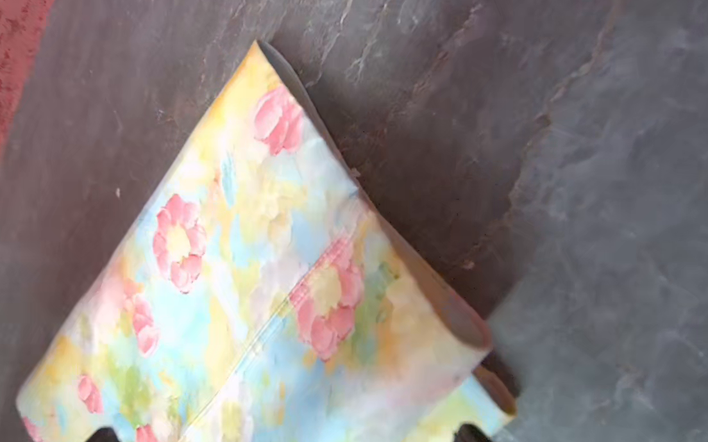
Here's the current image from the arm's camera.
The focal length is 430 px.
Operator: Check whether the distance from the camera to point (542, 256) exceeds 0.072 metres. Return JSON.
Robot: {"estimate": true}
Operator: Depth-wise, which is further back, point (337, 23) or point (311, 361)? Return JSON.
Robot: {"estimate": "point (337, 23)"}
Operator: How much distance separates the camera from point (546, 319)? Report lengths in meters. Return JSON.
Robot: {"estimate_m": 0.166}
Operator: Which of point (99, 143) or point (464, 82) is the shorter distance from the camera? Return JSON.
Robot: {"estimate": "point (464, 82)"}
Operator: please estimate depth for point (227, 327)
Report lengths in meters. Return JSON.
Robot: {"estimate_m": 0.230}
